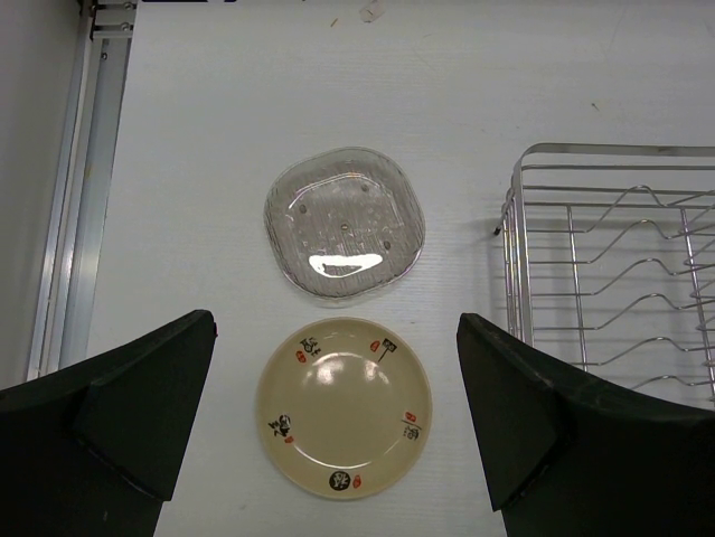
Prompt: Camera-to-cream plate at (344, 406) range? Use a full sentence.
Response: The image puts the cream plate at (344, 406) at a depth of 38.7 cm.

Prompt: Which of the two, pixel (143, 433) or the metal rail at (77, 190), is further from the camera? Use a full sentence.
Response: Looking at pixel (143, 433) and the metal rail at (77, 190), the one further back is the metal rail at (77, 190).

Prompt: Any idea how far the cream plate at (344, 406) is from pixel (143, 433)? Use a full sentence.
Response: The real-world distance between the cream plate at (344, 406) and pixel (143, 433) is approximately 30.0 cm.

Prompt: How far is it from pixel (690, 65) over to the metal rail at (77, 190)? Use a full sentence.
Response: The direct distance between pixel (690, 65) and the metal rail at (77, 190) works out to 68.4 cm.

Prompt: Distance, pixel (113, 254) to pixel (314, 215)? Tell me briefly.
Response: From pixel (113, 254) to pixel (314, 215) it is 20.3 cm.

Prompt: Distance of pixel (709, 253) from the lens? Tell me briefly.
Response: Pixel (709, 253) sits 43.5 cm from the camera.

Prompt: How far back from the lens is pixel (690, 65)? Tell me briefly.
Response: Looking through the camera, pixel (690, 65) is about 48.7 cm away.

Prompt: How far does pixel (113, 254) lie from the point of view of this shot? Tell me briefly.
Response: The z-distance from the camera to pixel (113, 254) is 42.6 cm.

